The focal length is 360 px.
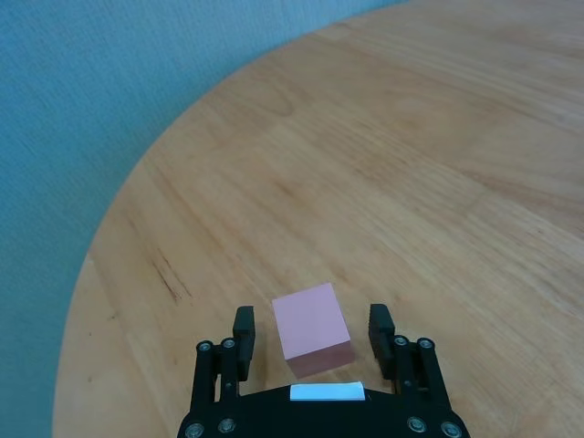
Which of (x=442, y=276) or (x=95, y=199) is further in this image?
(x=95, y=199)

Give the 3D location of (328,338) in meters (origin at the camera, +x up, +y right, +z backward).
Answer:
(-0.051, 0.018, -0.156)

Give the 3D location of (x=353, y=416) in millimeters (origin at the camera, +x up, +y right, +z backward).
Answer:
(-53, 18, -98)

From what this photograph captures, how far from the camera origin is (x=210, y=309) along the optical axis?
21.0 centimetres

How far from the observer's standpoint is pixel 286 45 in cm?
39.6

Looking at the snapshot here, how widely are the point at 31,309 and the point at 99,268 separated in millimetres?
395

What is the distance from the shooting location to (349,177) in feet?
0.834

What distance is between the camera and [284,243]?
230mm

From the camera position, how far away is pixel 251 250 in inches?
9.13

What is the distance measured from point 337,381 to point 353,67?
284 mm

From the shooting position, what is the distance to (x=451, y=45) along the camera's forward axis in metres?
0.333

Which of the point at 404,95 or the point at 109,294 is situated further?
the point at 404,95

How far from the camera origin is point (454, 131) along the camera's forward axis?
0.262m

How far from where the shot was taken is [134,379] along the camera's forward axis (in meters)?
0.193

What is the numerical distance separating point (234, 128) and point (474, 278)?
226 millimetres

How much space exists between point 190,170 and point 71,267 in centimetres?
33.1

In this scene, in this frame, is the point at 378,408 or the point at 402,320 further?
the point at 402,320
